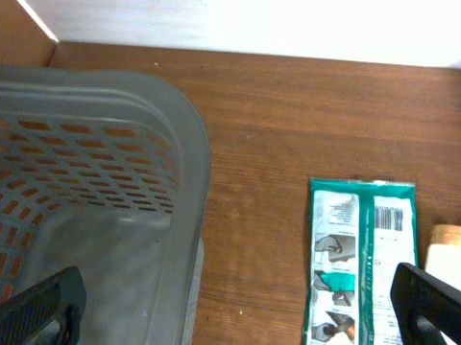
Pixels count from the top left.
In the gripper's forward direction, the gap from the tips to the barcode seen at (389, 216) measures 28 cm.
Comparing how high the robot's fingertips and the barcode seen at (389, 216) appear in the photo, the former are lower.
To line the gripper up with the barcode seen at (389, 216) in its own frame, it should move 20 cm right and 16 cm down.
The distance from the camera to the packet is 42 cm.
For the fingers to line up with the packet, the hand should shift 17 cm right.
